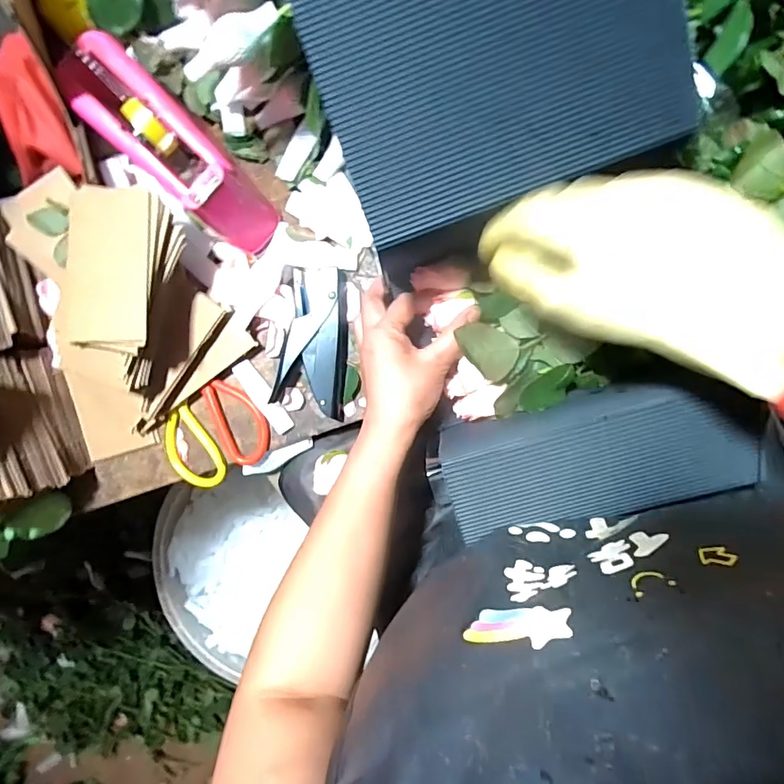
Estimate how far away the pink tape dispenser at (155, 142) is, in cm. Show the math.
Edges: (70, 52), (267, 246)
Physical size ≈ 25.5 cm
Apparent size = √((267 - 70)² + (246 - 52)²) = 276 px
Focal length ≈ 470 px
Distance from the camera = focal length · physical size / apparent size = 470 · 25.5 / 276 = 43.4 cm
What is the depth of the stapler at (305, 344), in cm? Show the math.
Edges: (337, 269), (326, 417)
Physical size ≈ 15.4 cm
Apparent size = √((337 - 326)² + (417 - 269)²) = 148 px
Distance from the camera = focal length · physical size / apparent size = 470 · 15.4 / 148 = 48.9 cm
